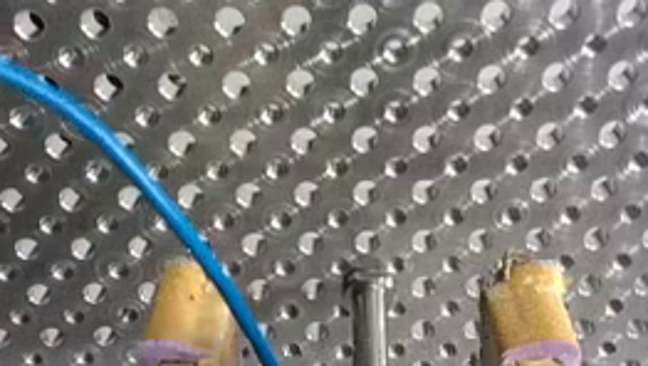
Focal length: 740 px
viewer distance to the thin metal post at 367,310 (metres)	0.25
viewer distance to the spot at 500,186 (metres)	0.25
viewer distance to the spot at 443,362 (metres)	0.29
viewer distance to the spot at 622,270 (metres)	0.26
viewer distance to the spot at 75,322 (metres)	0.28
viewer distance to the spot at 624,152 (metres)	0.24
